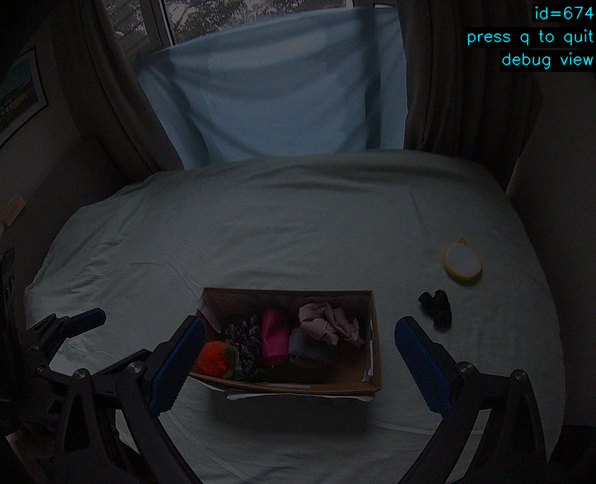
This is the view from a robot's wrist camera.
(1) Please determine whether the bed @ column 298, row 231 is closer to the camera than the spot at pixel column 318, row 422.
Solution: No
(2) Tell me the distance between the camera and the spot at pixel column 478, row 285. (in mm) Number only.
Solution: 409
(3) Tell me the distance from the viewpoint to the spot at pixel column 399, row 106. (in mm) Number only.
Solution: 761
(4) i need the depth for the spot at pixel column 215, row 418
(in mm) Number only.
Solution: 336
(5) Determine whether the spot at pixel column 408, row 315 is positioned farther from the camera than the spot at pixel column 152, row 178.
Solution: No
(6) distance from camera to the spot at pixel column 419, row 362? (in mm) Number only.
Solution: 82
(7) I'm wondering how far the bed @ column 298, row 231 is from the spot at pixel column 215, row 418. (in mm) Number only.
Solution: 487
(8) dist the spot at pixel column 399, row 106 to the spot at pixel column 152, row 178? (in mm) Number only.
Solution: 1221
